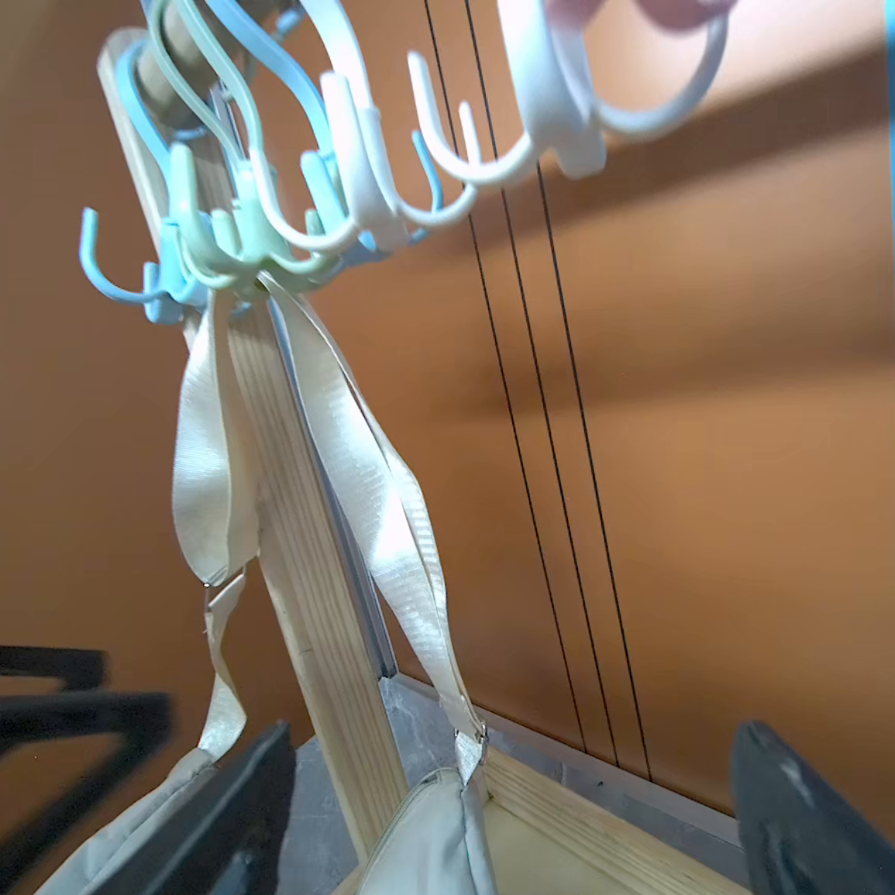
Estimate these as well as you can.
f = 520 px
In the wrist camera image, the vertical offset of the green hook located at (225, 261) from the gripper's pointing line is 0.055 meters up.
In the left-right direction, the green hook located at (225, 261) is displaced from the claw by 0.135 meters left.
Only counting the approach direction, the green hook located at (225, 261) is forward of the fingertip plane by 0.189 meters.
